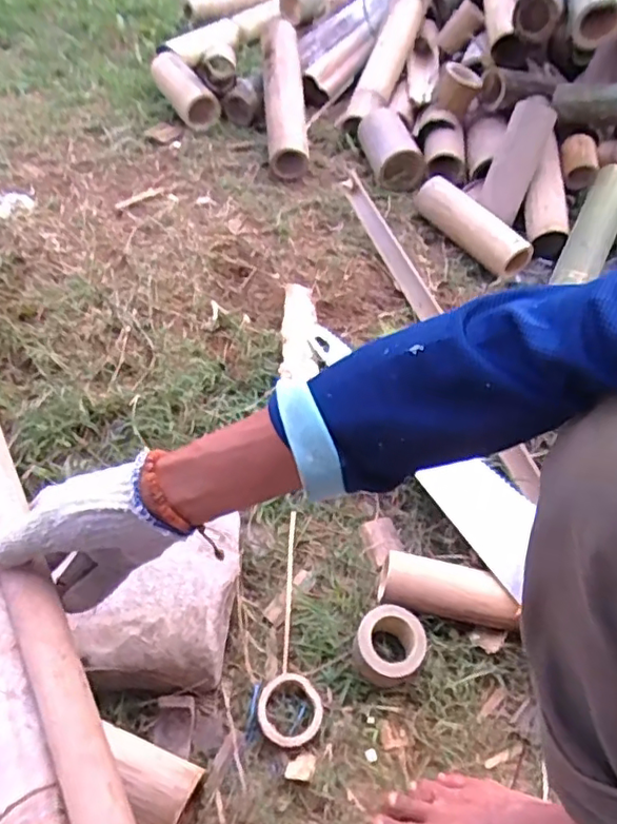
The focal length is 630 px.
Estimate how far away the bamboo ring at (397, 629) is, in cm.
63.0
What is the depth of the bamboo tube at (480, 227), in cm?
93.3
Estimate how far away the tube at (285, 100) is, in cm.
111.4
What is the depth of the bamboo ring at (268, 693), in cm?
60.1
